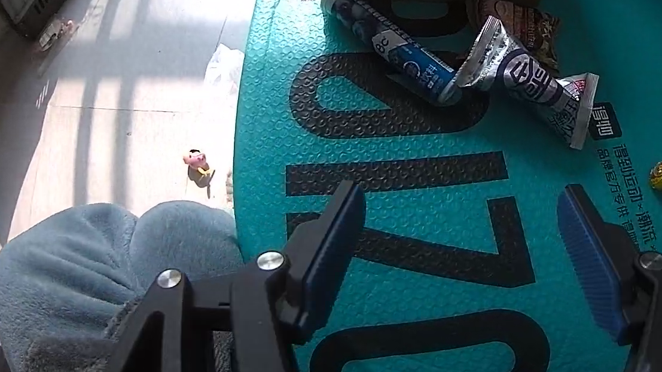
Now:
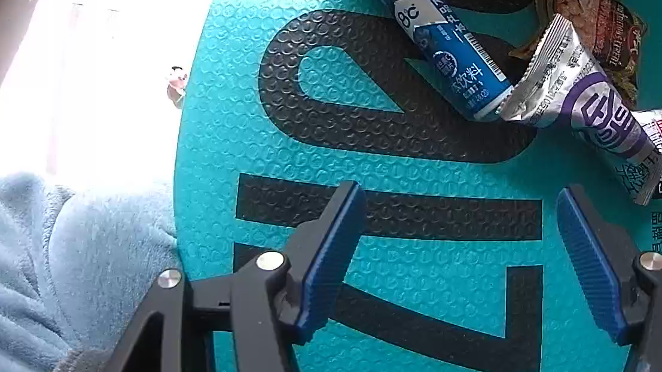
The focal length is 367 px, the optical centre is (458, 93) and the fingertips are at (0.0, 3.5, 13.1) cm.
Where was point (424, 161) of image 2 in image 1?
[412, 137]
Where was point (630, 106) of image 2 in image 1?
[551, 72]
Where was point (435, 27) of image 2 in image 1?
[400, 47]
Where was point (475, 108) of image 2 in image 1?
[437, 92]
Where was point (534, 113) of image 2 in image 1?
[478, 79]
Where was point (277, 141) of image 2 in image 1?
[309, 140]
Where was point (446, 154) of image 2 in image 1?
[426, 129]
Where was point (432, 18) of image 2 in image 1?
[398, 43]
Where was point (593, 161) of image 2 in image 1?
[533, 117]
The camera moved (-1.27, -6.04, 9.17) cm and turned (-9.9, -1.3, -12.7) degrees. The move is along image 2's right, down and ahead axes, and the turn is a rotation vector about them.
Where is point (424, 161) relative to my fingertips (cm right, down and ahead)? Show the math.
Match in image 1: (412, 137)
Lens distortion: small
Corrected for the turn = (412, 137) rotated by (9.9, 1.3, 12.7) degrees = (419, 64)
Disparity in y = 64 - 161 = -97 px
Pixels from centre = 64 - 93 = -29 px
Depth = (focal length * move down - pixels from centre * move ahead) / disparity = (367 * (-6.04) - (-29) * 9.17) / (-97) = (-2216.68 - (-265.93)) / (-97) = -1950.75 / (-97) = 20.1 cm
Right of the camera = (x - centre x) * depth / focal length = (424 - 458) * 20.1 / 367 = -1.9 cm
Down from the camera = (y - centre y) * depth / focal length = (161 - 93) * 20.1 / 367 = 3.7 cm
From the fingertips = (right, down, depth) - fingertips = (-1.9, 3.7, 20.1) - (0.0, 3.5, 13.1) = (-1.9, 0.2, 7.0) cm
Between the fingers? no
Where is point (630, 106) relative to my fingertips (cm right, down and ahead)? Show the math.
Match in image 1: (551, 72)
Lens distortion: large, but it mostly cancels out here
Corrected for the turn = (551, 72) rotated by (9.9, 1.3, 12.7) degrees = (571, 30)
Disparity in y = 30 - 106 = -76 px
Pixels from centre = 30 - 93 = -63 px
Depth = (focal length * move down - pixels from centre * move ahead) / disparity = (367 * (-6.04) - (-63) * 9.17) / (-76) = (-2216.68 - (-577.71)) / (-76) = -1638.97 / (-76) = 21.6 cm
Right of the camera ≈ 11.0 cm
Down from the camera ≈ 0.9 cm
From the fingertips = (right, down, depth) - fingertips = (11.0, 0.9, 21.6) - (0.0, 3.5, 13.1) = (11.0, -2.6, 8.5) cm
Between the fingers? no
